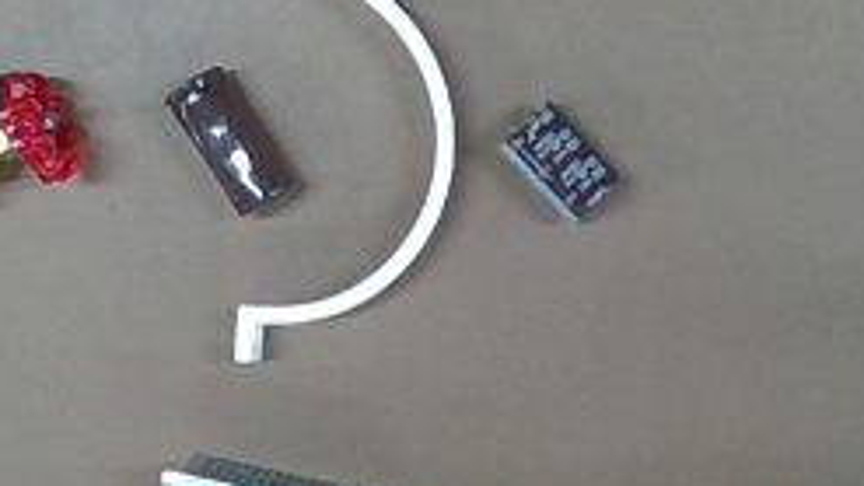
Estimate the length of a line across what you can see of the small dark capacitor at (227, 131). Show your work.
Physical size: about 6.4 cm
Endpoints: (193, 79), (276, 205)
Size in the image = sqrt((276 - 193)^2 + (205 - 79)^2) = 151 px
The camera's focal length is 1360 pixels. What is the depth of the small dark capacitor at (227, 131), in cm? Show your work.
Distance from the camera = focal length * physical size / size in the image = 1360 * 6.4 / 151 = 57.6 cm
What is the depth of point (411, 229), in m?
0.615
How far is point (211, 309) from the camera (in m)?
0.627
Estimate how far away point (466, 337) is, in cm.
62.1
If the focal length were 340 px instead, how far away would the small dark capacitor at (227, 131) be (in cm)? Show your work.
Distance from the camera = focal length * physical size / size in the image = 340 * 6.4 / 151 = 14.4 cm
